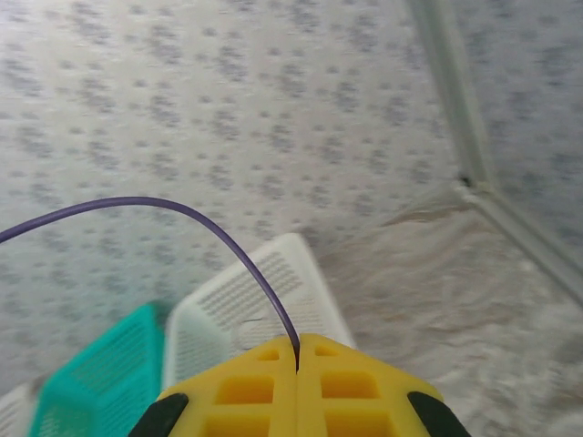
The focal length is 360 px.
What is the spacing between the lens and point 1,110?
1.524ft

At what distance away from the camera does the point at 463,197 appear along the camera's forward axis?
1.927 ft

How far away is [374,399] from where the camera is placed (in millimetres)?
65

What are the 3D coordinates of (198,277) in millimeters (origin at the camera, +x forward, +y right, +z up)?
(679, -181, -111)

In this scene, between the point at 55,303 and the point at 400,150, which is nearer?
the point at 400,150

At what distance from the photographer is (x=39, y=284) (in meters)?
0.63

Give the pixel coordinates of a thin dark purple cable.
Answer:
(228, 238)

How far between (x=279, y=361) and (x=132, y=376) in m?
0.75

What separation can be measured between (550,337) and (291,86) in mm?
445

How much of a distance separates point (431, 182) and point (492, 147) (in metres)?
0.12

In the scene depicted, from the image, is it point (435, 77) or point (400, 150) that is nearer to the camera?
point (435, 77)

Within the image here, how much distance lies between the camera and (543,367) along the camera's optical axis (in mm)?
371

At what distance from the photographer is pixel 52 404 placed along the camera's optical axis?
635 mm

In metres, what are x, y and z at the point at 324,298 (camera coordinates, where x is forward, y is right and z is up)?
(0.450, 0.040, -0.100)

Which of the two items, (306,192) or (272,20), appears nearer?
(272,20)

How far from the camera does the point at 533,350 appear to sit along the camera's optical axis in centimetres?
38.6

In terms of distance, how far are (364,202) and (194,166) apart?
30.3 centimetres

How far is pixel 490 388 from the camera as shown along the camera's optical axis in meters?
0.38
